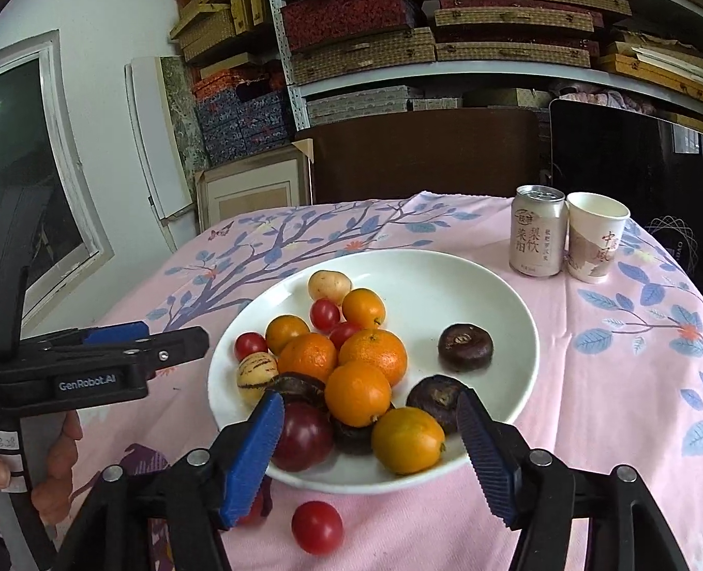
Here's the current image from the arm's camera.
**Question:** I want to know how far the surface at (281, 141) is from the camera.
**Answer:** 128.0 cm

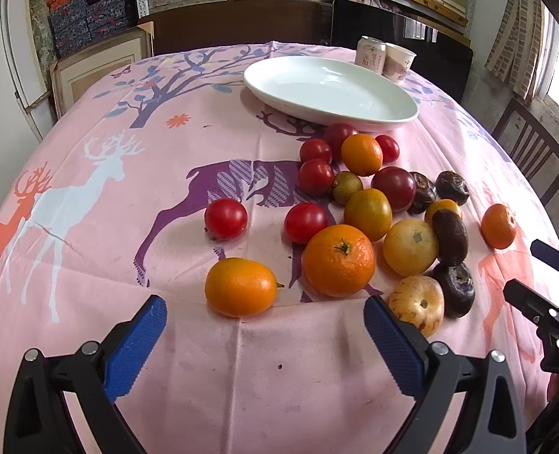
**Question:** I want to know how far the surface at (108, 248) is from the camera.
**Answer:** 15.6 cm

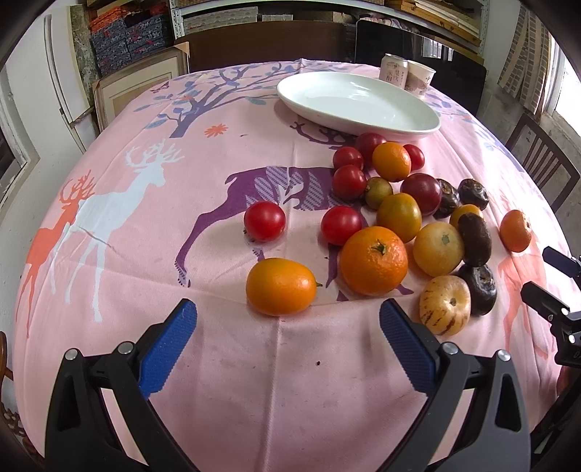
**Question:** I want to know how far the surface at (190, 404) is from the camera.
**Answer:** 10.0 cm

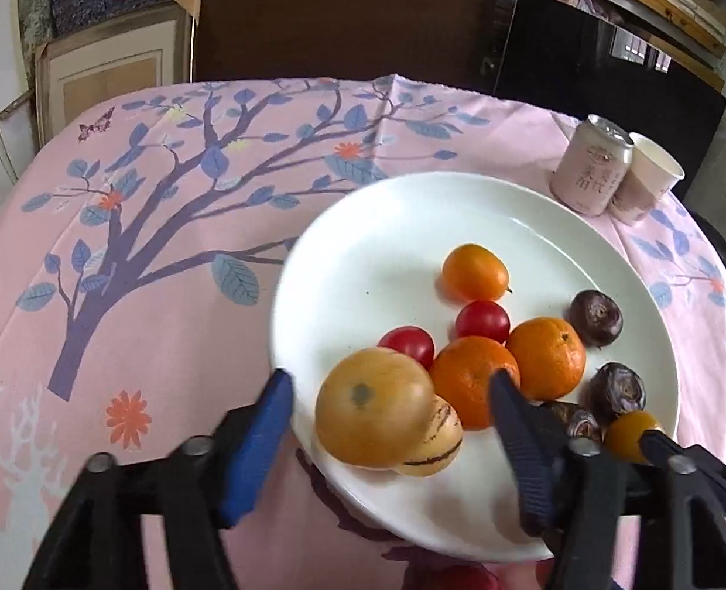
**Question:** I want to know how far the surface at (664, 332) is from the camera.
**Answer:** 18.4 cm

